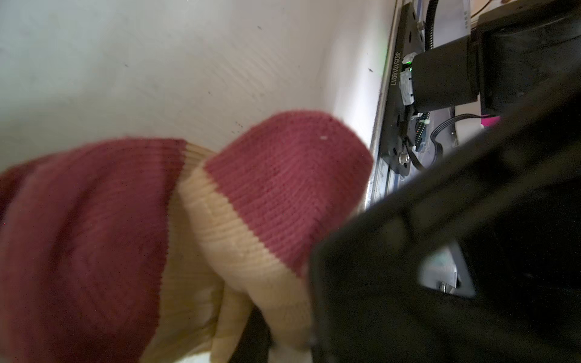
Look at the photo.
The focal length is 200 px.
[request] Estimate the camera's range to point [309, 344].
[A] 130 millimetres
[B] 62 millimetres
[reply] B
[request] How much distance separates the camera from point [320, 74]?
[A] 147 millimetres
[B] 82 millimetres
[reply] A
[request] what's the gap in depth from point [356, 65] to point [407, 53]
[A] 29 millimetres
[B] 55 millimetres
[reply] B
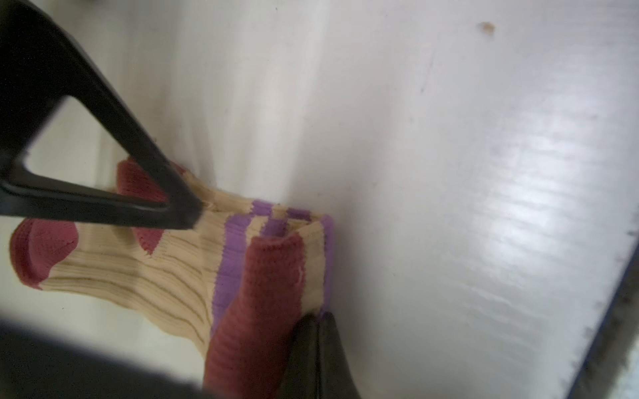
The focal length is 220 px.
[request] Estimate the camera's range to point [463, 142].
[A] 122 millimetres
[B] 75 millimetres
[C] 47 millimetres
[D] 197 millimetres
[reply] B
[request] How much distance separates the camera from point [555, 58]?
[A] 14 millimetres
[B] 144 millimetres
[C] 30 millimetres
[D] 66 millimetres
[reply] D
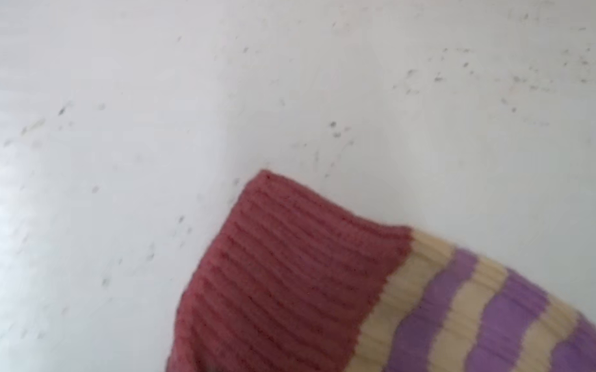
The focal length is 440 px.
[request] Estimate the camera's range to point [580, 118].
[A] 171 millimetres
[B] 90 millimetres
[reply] A
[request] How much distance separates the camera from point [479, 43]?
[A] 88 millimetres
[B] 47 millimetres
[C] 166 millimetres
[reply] C
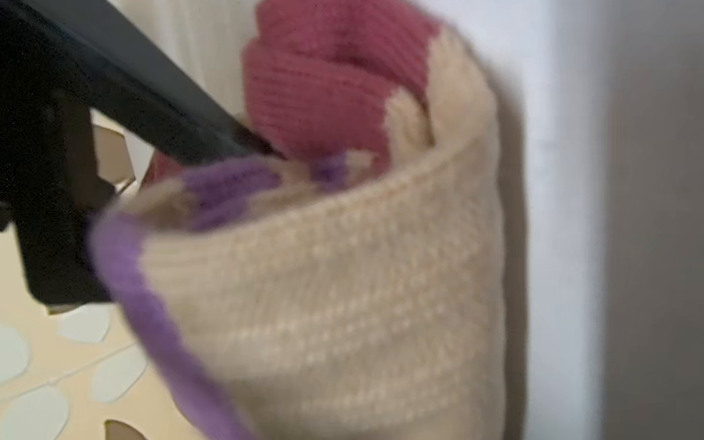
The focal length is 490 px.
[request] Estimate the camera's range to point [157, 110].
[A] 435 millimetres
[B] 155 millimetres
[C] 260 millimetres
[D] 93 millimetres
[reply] D
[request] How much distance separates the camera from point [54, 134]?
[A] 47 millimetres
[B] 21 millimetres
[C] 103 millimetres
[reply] C
